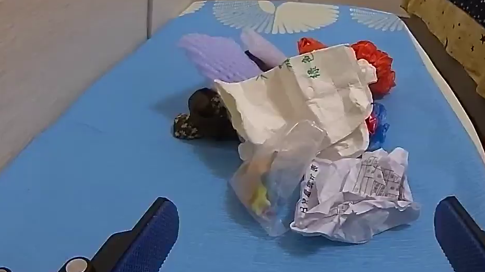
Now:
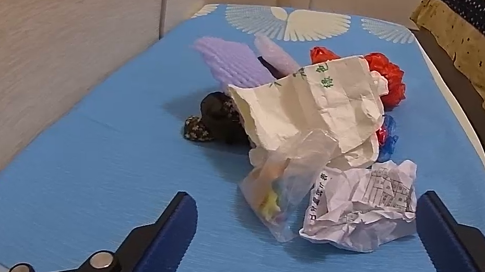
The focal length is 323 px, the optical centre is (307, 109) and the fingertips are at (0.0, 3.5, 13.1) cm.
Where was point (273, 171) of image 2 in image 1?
[261, 165]
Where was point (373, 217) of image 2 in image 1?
[364, 207]
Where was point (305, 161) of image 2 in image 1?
[293, 154]
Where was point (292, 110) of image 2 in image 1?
[279, 102]
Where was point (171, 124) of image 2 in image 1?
[160, 123]
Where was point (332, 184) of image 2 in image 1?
[323, 175]
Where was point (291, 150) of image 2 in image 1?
[277, 143]
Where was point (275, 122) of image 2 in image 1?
[262, 115]
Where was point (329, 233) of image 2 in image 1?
[320, 226]
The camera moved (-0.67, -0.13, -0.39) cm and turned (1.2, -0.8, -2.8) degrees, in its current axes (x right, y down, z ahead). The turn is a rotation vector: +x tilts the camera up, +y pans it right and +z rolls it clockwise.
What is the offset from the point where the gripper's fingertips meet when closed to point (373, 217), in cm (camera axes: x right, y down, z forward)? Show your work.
Same point in image 1: (364, 207)
Lens distortion: small
With the camera's turn undone = (364, 207) rotated by (-1.2, 0.8, 2.8) degrees = (364, 217)
Disparity in x = 364 − 373 = -9 px, too small to triangulate
Estimated depth ≈ 20.2 cm
Right of the camera ≈ 4.3 cm
Down from the camera ≈ 7.2 cm
Offset = (right, down, depth) − fingertips = (4.3, 7.2, 20.2) − (0.0, 3.5, 13.1) = (4.3, 3.7, 7.1) cm
Between the fingers? no
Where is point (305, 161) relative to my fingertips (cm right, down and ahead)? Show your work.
Same point in image 1: (293, 154)
Lens distortion: small
With the camera's turn undone = (293, 154) rotated by (-1.2, 0.8, 2.8) degrees = (295, 160)
Disparity in x = 295 − 305 = -10 px
Pixels from centre = 295 − 307 = -12 px
Depth = (focal length × move right − pixels from centre × move ahead) / disparity = (323 × (-0.67) − (-12) × (-0.39)) / (-10) = (-216.41 − 4.68) / (-10) = -221.09 / (-10) = 22.1 cm
Right of the camera = (x − centre x) × depth / focal length = (305 − 307) × 22.1 / 323 = -0.1 cm
Down from the camera = (y − centre y) × depth / focal length = (161 − 109) × 22.1 / 323 = 3.6 cm
Offset = (right, down, depth) − fingertips = (-0.1, 3.6, 22.1) − (0.0, 3.5, 13.1) = (-0.1, 0.1, 9.0) cm
Between the fingers? no
